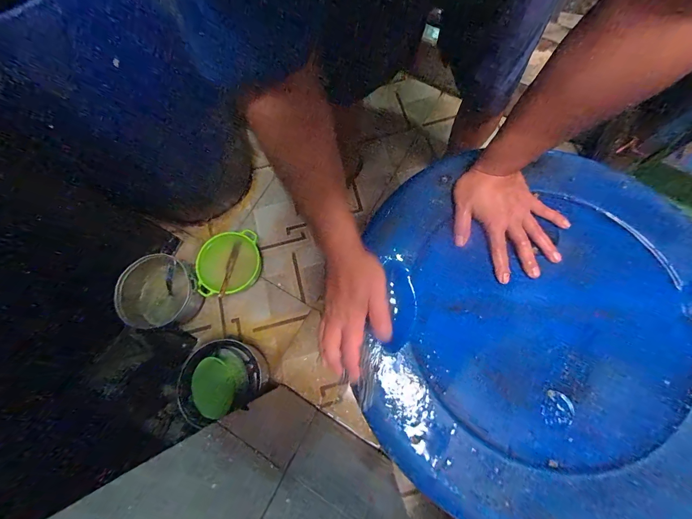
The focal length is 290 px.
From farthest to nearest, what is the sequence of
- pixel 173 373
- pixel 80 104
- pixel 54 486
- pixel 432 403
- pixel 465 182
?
pixel 173 373 → pixel 54 486 → pixel 80 104 → pixel 465 182 → pixel 432 403

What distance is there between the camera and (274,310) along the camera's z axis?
3.420 feet

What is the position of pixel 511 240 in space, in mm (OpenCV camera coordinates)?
(233, -27, 414)

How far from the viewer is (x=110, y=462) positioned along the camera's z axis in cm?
81.4

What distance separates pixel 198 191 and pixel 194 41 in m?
0.499

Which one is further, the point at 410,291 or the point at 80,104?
the point at 80,104

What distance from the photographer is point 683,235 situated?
0.418 m

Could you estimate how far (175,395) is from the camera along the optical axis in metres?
0.958

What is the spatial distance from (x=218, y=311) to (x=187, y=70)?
728 mm

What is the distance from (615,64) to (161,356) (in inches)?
47.35

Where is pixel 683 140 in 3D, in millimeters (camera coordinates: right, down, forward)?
(749, -263, 654)

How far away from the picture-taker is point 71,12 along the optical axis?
1.446 feet

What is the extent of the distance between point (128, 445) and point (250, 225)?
762mm

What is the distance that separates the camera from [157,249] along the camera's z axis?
1024mm

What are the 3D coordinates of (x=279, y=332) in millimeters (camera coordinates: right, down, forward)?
(-231, 254, 1028)

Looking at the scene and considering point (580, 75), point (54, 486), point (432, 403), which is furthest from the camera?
point (54, 486)

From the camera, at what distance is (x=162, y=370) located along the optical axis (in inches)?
37.71

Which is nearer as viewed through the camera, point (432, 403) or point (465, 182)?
point (432, 403)

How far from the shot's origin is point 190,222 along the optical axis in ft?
3.356

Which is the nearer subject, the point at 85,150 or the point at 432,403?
the point at 432,403

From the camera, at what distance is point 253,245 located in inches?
40.82

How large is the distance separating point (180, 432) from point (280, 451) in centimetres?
35.3

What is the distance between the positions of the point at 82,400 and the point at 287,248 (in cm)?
72.5
